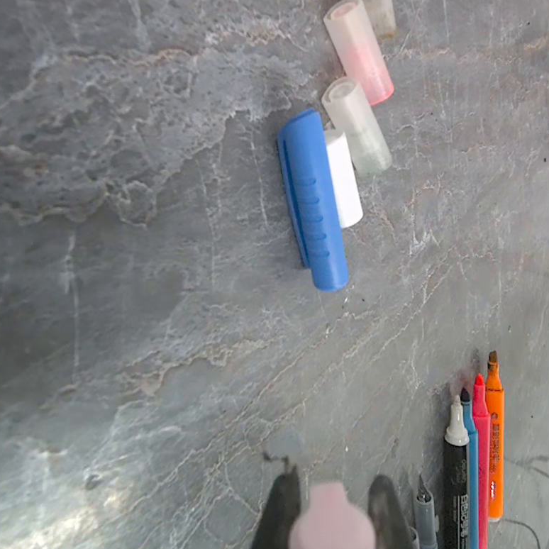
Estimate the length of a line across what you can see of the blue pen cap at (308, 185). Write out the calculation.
Actual span ≈ 5.7 cm
Edge pixels: (296, 115), (327, 291)
Apparent span = √((327 - 296)² + (291 - 115)²) = 179 px
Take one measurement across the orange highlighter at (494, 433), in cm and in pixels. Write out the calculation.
Actual span ≈ 11.8 cm
Edge pixels: (494, 351), (494, 520)
Apparent span = 520 - 351 = 169 px
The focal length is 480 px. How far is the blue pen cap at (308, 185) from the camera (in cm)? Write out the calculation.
Distance from the camera = focal length · actual span / apparent span = 480 · 5.7 / 179 = 15.3 cm
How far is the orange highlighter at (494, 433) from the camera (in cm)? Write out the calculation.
Distance from the camera = focal length · actual span / apparent span = 480 · 11.8 / 169 = 33.5 cm
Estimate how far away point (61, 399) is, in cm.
10.6
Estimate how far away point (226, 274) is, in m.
0.14
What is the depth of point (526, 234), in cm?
42.3
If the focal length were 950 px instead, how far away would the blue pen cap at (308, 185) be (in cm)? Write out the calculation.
Distance from the camera = focal length · actual span / apparent span = 950 · 5.7 / 179 = 30.3 cm
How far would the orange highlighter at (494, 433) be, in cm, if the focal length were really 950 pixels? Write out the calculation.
Distance from the camera = focal length · actual span / apparent span = 950 · 11.8 / 169 = 66.3 cm
